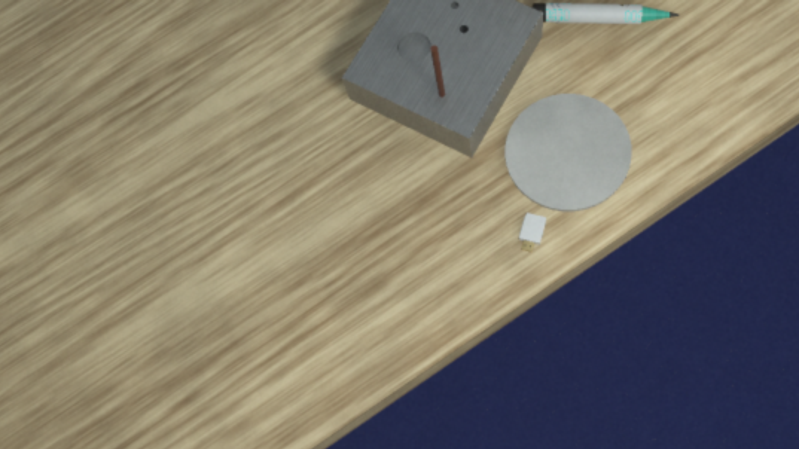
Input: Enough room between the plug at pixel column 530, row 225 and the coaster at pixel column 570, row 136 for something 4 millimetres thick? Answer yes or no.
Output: Yes
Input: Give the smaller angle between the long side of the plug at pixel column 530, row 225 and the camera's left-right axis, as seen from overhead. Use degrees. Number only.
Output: 73
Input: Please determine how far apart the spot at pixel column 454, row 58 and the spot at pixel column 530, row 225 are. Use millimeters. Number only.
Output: 130
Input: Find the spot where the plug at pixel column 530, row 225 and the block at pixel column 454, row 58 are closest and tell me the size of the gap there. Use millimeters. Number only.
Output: 59
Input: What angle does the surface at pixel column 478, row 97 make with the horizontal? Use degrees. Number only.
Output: 0
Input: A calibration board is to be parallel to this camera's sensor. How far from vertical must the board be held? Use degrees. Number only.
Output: 70
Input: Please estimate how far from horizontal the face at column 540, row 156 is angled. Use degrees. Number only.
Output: 0
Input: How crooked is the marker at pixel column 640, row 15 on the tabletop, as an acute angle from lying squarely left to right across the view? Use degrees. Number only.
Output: 4
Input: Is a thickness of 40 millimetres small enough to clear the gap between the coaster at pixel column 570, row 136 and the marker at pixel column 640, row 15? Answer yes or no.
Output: Yes
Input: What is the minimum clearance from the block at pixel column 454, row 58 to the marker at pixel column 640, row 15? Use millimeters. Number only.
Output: 5
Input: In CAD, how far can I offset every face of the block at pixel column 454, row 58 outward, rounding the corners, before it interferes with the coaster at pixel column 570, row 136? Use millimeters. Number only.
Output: 14
